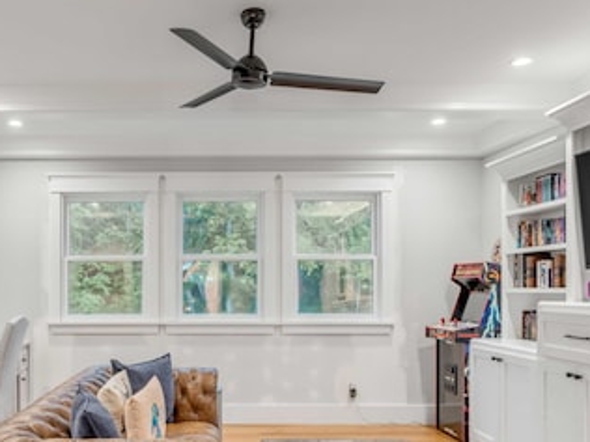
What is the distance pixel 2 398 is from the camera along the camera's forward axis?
346cm

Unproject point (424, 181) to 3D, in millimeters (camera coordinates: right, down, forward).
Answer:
(1110, -322, 5588)

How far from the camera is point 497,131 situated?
17.1 ft

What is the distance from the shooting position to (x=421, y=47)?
356cm

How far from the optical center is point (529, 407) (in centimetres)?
387

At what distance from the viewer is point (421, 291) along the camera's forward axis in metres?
5.47

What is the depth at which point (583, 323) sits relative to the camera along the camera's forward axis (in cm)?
340

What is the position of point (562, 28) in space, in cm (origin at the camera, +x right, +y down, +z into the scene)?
(132, -95, 342)

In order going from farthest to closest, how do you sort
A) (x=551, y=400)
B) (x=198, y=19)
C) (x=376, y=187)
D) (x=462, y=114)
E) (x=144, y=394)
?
(x=376, y=187)
(x=462, y=114)
(x=551, y=400)
(x=198, y=19)
(x=144, y=394)

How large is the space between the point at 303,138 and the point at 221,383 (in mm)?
2264

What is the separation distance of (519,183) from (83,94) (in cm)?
333

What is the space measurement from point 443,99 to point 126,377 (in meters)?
2.76

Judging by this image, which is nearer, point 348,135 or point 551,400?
point 551,400

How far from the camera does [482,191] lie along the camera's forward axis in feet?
18.5

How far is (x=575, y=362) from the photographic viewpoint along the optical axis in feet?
11.2

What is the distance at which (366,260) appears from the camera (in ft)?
18.1

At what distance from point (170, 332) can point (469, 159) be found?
3.09m

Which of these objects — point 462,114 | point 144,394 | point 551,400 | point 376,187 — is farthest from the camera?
point 376,187

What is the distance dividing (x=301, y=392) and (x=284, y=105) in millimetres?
2557

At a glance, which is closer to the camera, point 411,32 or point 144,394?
point 144,394

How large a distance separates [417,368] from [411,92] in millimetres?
2503

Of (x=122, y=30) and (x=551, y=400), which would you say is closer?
(x=122, y=30)

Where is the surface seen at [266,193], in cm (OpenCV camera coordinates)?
(-29, -24, 530)
